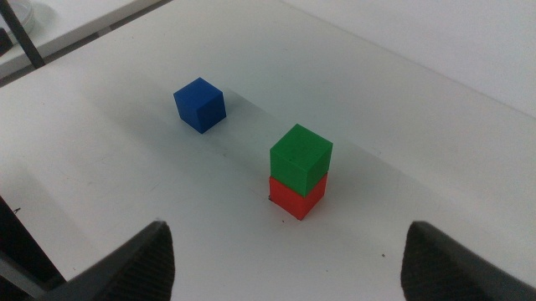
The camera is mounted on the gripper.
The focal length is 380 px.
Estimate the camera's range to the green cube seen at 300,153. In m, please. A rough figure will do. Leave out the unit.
0.40
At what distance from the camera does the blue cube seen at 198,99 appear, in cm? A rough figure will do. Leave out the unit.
54
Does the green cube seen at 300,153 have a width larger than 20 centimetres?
nope
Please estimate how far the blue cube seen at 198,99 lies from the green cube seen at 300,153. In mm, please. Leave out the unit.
204
